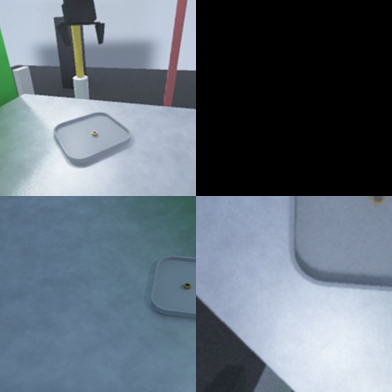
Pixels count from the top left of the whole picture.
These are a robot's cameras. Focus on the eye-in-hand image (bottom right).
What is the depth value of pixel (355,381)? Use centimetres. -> 44.9 cm.
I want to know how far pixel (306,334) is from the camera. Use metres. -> 0.435 m.
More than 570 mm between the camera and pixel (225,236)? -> No.
